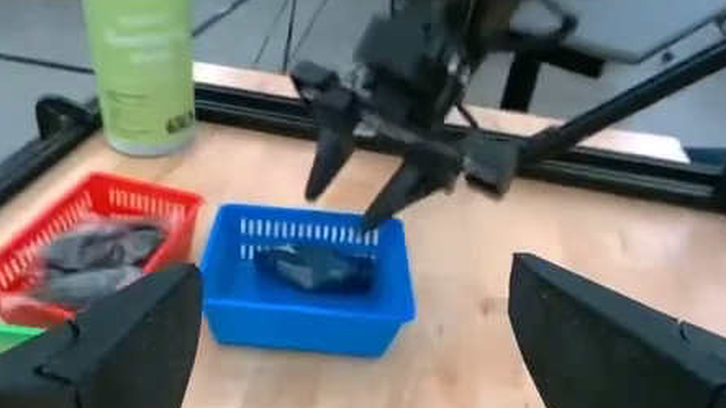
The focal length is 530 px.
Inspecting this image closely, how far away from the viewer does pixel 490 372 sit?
0.411 metres

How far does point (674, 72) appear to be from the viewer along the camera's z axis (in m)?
0.562

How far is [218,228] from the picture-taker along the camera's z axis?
0.430 metres

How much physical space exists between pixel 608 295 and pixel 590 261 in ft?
1.591

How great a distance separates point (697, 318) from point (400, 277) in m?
0.279

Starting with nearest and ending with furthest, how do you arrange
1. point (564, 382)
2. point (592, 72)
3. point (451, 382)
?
1. point (564, 382)
2. point (451, 382)
3. point (592, 72)

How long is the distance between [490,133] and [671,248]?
246mm

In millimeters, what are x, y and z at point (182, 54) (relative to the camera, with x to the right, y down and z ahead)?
(-195, -161, 547)

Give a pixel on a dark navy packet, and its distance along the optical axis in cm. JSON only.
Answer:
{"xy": [313, 269], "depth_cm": 44.2}

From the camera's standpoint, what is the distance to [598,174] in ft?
2.127

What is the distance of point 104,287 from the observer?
35.1 centimetres

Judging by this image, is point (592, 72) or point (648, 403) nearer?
point (648, 403)

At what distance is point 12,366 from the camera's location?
58 mm

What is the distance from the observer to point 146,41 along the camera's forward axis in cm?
50.8

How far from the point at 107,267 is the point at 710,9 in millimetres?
1322

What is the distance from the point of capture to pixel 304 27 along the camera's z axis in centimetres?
343.6

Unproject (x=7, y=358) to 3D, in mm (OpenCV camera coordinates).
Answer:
(-43, 19, 60)
